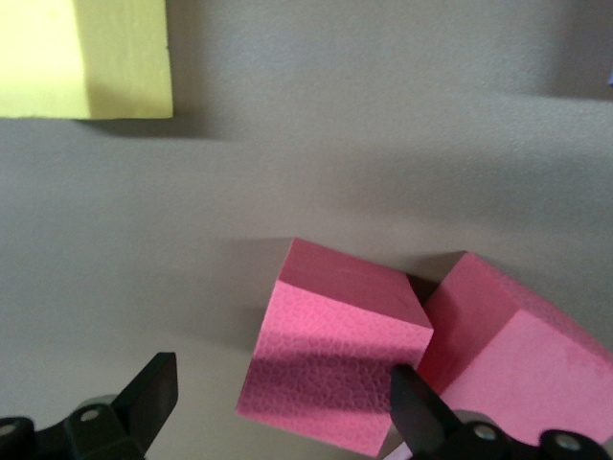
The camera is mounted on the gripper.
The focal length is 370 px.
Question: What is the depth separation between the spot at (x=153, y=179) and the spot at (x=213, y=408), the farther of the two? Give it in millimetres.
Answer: 40 mm

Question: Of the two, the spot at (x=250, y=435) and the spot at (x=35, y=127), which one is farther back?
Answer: the spot at (x=250, y=435)

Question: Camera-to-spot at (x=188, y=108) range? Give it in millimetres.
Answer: 175 mm

